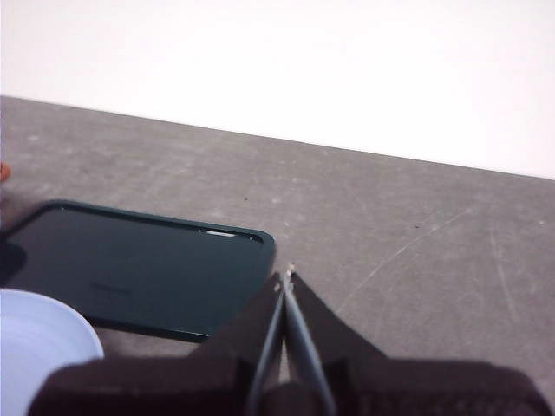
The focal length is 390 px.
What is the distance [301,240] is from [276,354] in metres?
0.343

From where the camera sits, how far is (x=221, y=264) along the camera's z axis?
0.379m

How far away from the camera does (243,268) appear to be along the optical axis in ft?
1.243

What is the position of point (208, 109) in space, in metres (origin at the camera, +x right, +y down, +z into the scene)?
(-0.151, -0.194, 0.779)

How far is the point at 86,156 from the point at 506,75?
70.1 cm

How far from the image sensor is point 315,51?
70.5 centimetres

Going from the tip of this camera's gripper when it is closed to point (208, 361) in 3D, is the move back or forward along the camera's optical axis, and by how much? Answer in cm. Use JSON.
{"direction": "back", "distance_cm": 6.5}

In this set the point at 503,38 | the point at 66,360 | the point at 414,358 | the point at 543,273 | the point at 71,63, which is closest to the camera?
the point at 66,360

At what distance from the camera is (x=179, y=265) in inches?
14.54

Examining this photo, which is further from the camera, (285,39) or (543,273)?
(285,39)

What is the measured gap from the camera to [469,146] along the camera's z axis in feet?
2.411

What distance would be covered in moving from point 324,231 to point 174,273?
18.9 cm

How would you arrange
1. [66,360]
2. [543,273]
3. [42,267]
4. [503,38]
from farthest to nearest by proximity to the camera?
[503,38]
[543,273]
[42,267]
[66,360]

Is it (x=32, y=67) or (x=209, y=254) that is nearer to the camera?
(x=209, y=254)

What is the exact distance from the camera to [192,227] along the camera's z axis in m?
0.434

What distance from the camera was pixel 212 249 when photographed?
15.84 inches

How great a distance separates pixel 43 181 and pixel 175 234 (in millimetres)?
220

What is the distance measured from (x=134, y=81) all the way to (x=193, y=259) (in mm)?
538

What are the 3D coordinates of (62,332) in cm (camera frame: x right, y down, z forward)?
(-15.7, 8.9, 27.8)

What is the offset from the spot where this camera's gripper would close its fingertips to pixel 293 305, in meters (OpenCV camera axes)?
(0.001, -0.003, -0.017)

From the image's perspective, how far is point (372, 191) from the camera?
0.592 metres

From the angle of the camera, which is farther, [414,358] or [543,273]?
[543,273]

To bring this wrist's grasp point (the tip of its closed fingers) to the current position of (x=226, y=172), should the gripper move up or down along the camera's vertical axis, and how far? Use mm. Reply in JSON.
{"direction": "up", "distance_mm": 82}

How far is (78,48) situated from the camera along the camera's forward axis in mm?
765

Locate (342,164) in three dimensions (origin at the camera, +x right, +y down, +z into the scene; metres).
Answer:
(0.103, -0.075, 0.690)

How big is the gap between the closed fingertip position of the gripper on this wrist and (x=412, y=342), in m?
0.239

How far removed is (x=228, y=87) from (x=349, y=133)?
0.250 meters
